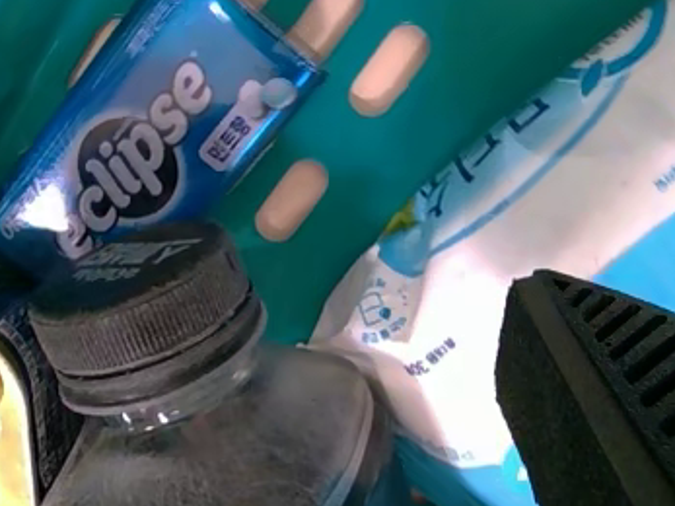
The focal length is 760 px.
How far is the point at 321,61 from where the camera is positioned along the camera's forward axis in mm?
166

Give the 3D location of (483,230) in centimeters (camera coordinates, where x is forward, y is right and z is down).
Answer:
(14.7, 2.8, -0.4)

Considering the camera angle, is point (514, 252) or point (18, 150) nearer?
point (514, 252)

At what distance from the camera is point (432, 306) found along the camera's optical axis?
0.493ft

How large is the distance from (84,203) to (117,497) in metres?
0.059

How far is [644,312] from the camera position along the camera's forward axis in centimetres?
10.4

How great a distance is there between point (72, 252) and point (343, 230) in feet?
0.203

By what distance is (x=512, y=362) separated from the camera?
0.383ft

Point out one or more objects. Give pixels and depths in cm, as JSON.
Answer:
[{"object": "coffee bottle", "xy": [220, 475], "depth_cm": 12.8}]

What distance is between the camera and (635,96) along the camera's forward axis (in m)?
0.137

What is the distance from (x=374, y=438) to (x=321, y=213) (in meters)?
0.055

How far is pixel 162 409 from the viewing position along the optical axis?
0.129 metres

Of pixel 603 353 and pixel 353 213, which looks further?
pixel 353 213

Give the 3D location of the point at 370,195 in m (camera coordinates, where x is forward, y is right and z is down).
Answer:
(0.178, 0.007, -0.013)

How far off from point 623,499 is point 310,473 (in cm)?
6.5

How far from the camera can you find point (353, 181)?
177 millimetres

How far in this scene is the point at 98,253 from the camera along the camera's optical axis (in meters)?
0.146
